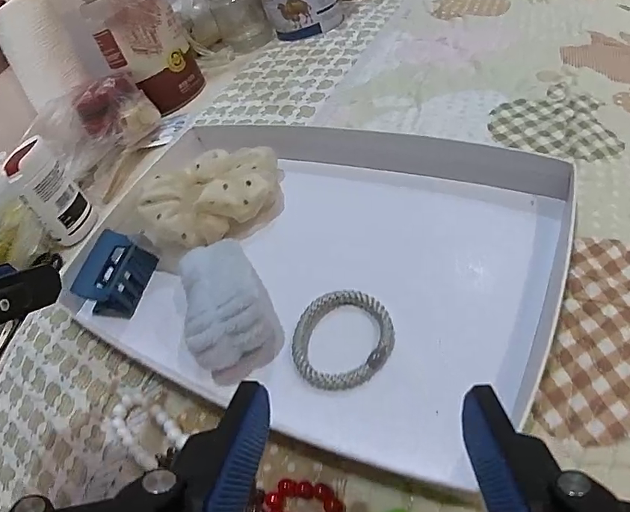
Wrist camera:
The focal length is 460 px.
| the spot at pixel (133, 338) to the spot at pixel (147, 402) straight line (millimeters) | 61 |
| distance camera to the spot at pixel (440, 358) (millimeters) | 229 |
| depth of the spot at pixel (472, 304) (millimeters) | 243 |
